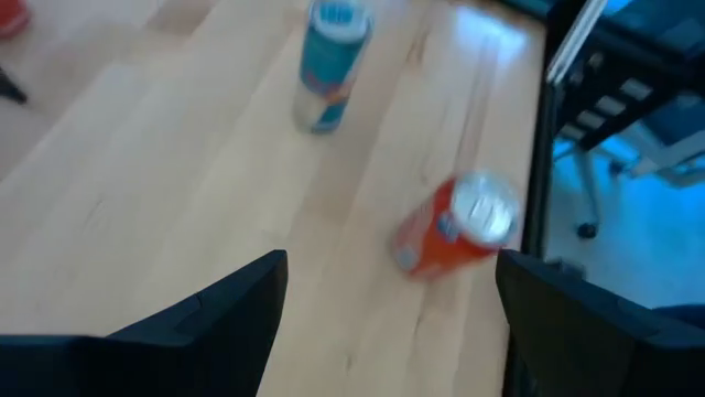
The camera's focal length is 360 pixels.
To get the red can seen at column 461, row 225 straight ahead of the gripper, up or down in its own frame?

It's down in the gripper's frame.

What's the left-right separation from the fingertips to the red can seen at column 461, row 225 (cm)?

Around 6.0 centimeters to the right.

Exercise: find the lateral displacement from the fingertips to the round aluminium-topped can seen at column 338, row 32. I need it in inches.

Probably 0.9 inches to the left.

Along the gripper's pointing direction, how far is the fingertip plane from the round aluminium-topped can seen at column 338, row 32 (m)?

0.197 meters more.

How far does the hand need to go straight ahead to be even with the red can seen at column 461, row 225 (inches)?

4.9 inches along the approach axis.

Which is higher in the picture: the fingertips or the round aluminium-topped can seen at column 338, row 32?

In the picture, the round aluminium-topped can seen at column 338, row 32 appears higher than the fingertips.

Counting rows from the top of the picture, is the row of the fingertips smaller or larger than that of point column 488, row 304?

The row number is smaller for the fingertips.

